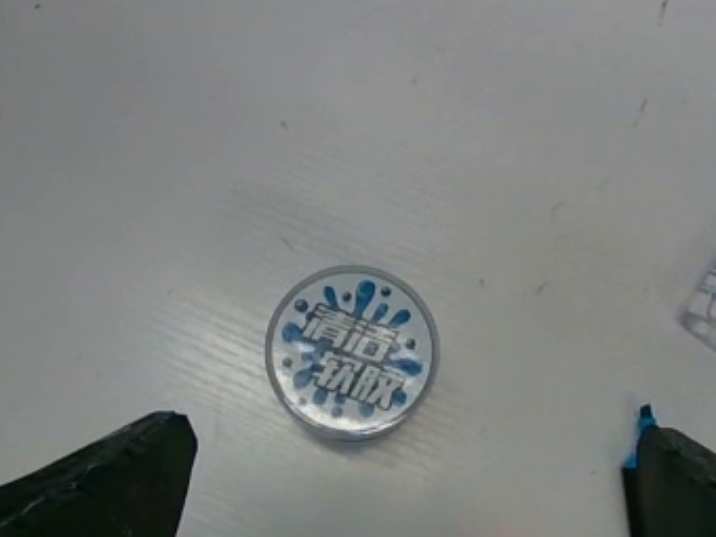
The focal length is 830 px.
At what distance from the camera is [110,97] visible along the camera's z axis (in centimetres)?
39.8

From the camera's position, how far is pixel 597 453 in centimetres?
35.9

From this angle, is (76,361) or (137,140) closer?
(76,361)

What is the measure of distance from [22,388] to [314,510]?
136 millimetres

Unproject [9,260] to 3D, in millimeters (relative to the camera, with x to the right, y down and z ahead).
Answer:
(-152, -3, 380)

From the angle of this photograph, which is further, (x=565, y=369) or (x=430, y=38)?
(x=430, y=38)

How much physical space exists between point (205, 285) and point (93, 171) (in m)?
0.07

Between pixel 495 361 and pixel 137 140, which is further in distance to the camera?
pixel 137 140

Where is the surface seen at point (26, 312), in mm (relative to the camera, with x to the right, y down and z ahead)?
(-143, 20, 374)

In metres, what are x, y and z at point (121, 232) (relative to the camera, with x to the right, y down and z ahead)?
(-0.104, -0.015, 0.383)

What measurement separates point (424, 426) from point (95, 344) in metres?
0.15

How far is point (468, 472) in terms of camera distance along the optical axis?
357mm

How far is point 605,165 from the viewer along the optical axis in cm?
39.2

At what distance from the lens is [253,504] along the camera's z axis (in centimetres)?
35.4

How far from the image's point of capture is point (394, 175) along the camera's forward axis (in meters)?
0.39

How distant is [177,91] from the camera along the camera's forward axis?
39.9 cm

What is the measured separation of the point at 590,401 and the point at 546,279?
0.196ft

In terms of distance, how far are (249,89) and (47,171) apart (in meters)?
0.10

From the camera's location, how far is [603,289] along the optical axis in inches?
14.85

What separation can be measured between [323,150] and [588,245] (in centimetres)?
13.1

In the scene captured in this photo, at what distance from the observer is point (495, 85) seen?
40.1cm
